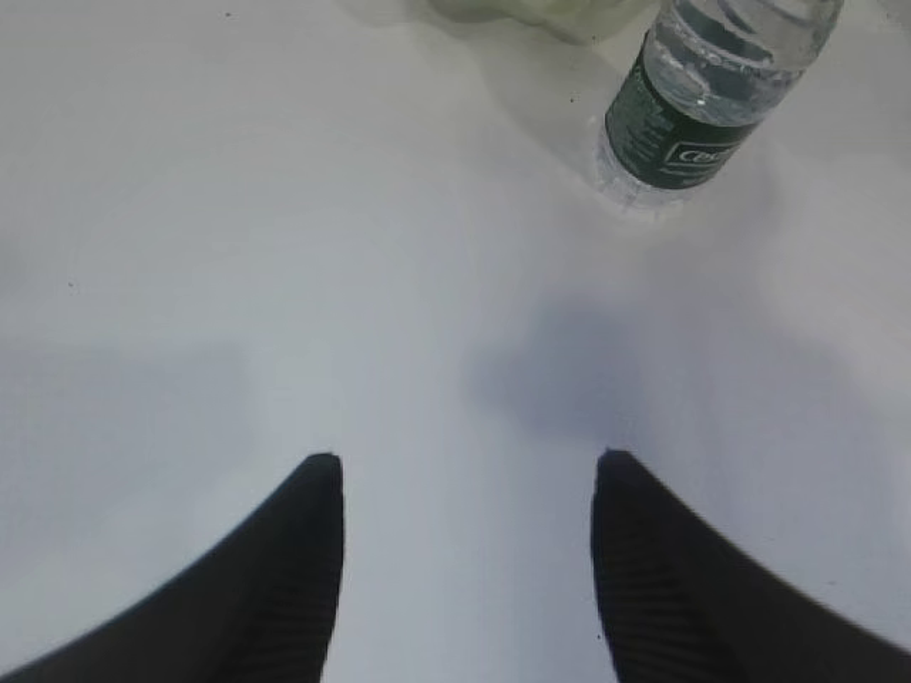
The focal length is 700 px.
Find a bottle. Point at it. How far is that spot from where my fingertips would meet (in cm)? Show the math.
Where the fingertips would meet: at (469, 503), depth ~ 12.0 cm
Bottle: at (719, 63), depth ~ 25.6 cm
Ahead = object depth - fingertip depth = 25.6 - 12.0 = 13.6 cm
Right of the fingertips ~ 9.3 cm
Down from the fingertips ~ -12.5 cm
Straight-line distance = sqrt(ahead**2 + right**2 + down**2) = sqrt(13.6**2 + 9.3**2 + (-12.5)**2) = 20.7 cm
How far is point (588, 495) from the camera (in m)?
0.311
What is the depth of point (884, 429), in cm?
33.1
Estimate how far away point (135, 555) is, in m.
0.290
